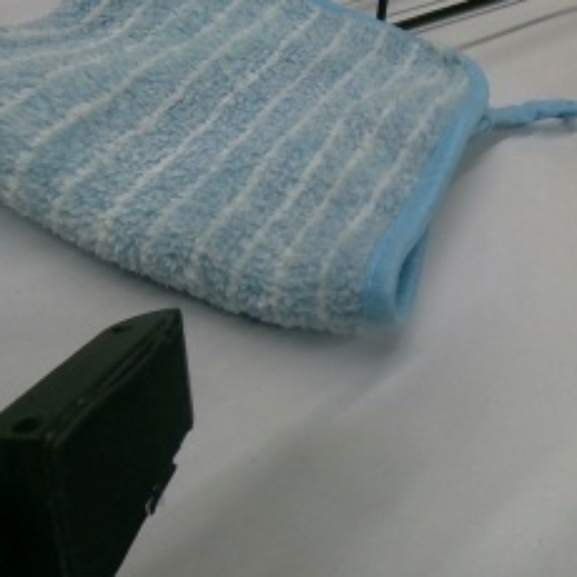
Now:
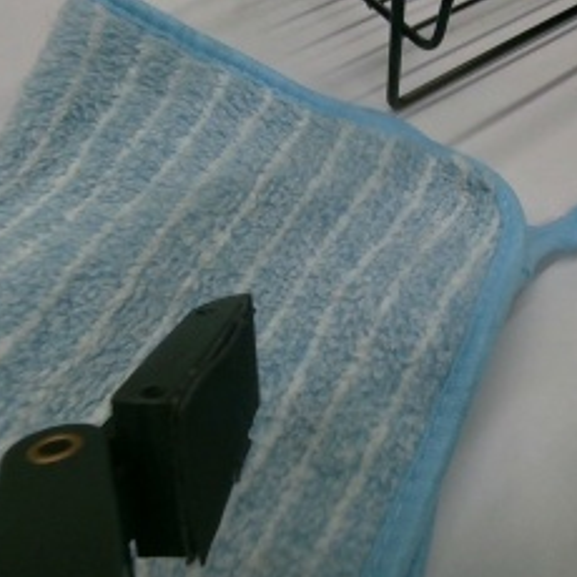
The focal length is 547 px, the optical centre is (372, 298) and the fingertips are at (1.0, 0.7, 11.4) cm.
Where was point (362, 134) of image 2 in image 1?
[362, 25]
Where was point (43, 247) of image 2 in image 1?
[110, 59]
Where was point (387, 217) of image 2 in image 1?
[382, 77]
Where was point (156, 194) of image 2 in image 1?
[200, 41]
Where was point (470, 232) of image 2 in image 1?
[446, 85]
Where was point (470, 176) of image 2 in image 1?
[445, 54]
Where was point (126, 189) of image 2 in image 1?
[174, 38]
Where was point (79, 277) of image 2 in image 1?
[141, 79]
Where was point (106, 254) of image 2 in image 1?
[162, 68]
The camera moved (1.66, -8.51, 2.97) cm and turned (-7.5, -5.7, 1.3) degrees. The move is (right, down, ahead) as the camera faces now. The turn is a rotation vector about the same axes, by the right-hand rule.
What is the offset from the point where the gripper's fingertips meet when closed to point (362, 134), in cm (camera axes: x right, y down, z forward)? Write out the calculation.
Match in image 1: (362, 25)
Lens distortion: small
Without the rotation = (362, 25) rotated by (7.5, 5.7, -1.3) degrees = (410, -73)
Shift in y = -73 - 134 = -207 px
Pixels from centre = -73 - 298 = -371 px
Depth = (focal length × move down - pixels from centre × move ahead) / shift = (547 × (-8.51) - (-371) × 2.97) / (-207) = (-4654.97 - (-1101.87)) / (-207) = -3553.1 / (-207) = 17.2 cm
Right of the camera = (x - centre x) × depth / focal length = (362 - 372) × 17.2 / 547 = -0.3 cm
Down from the camera = (y - centre y) × depth / focal length = (134 - 298) × 17.2 / 547 = -5.2 cm
Offset = (right, down, depth) - fingertips = (-0.3, -5.2, 17.2) - (1.0, 0.7, 11.4) = (-1.3, -5.9, 5.8) cm
Would the fingertips close on that exact spot? no
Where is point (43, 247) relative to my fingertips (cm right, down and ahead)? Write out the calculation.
Match in image 1: (110, 59)
Lens distortion: small
Without the rotation = (110, 59) rotated by (7.5, 5.7, -1.3) degrees = (153, -13)
Shift in y = -13 - 247 = -260 px
Pixels from centre = -13 - 298 = -311 px
Depth = (focal length × move down - pixels from centre × move ahead) / shift = (547 × (-8.51) - (-311) × 2.97) / (-260) = (-4654.97 - (-923.67)) / (-260) = -3731.3 / (-260) = 14.4 cm
Right of the camera = (x - centre x) × depth / focal length = (43 - 372) × 14.4 / 547 = -8.7 cm
Down from the camera = (y - centre y) × depth / focal length = (247 - 298) × 14.4 / 547 = -1.3 cm
Offset = (right, down, depth) - fingertips = (-8.7, -1.3, 14.4) - (1.0, 0.7, 11.4) = (-9.7, -2.0, 3.0) cm
Would the fingertips close on that exact spot? no
